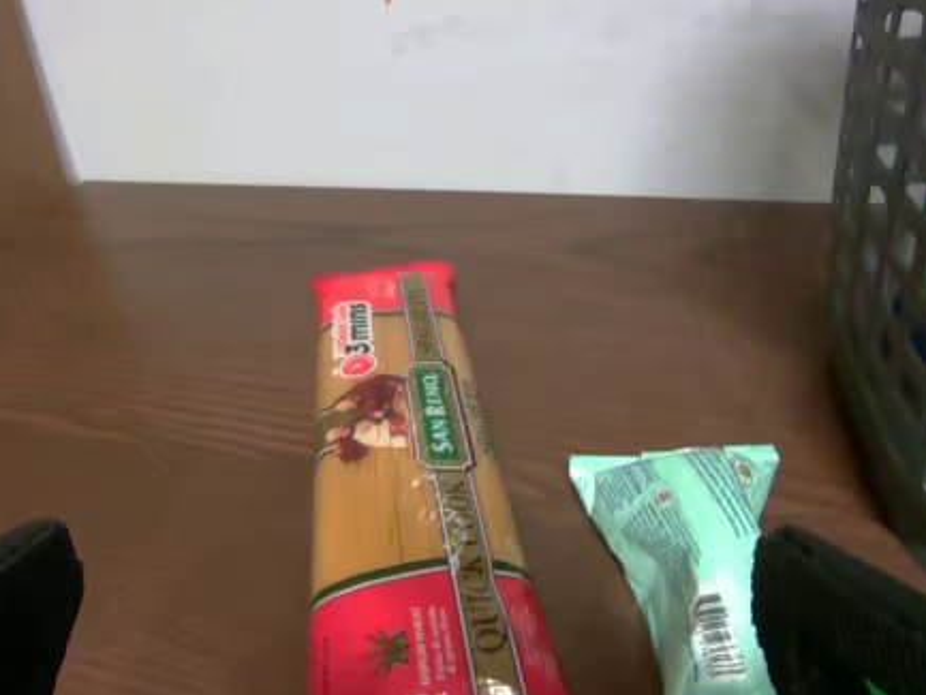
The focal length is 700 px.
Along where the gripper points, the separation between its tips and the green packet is 5.2 in.
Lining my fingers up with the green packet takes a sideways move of 3.9 in right.
